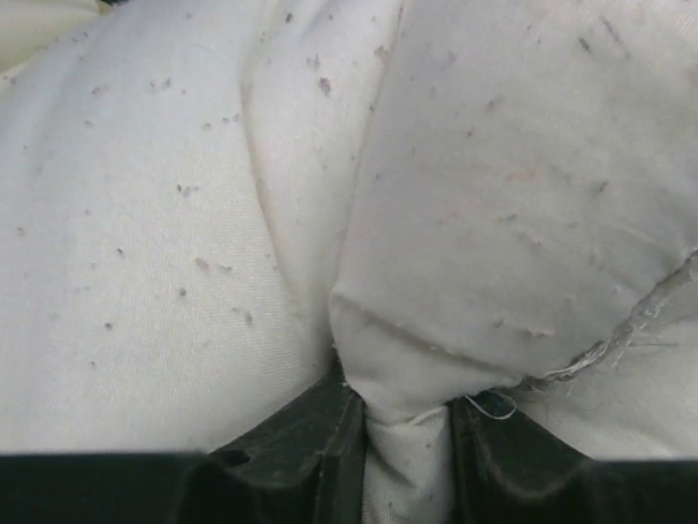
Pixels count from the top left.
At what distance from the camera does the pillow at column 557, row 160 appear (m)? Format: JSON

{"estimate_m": 0.084}

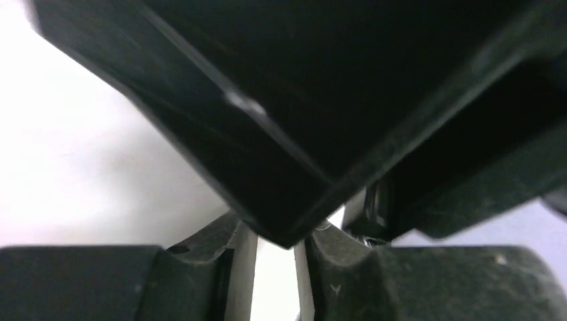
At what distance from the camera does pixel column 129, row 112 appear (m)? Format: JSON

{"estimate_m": 0.227}

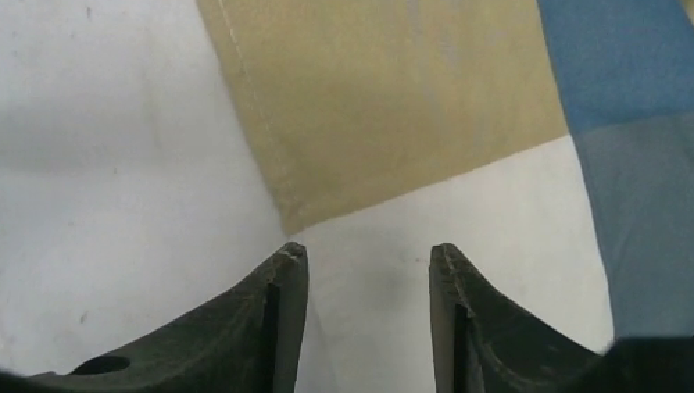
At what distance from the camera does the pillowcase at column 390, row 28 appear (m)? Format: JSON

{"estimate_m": 0.189}

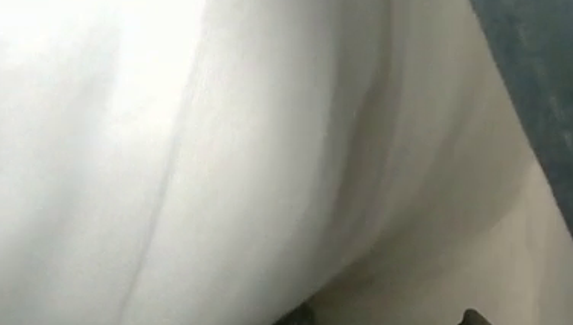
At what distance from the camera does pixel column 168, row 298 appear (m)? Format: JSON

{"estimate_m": 0.117}

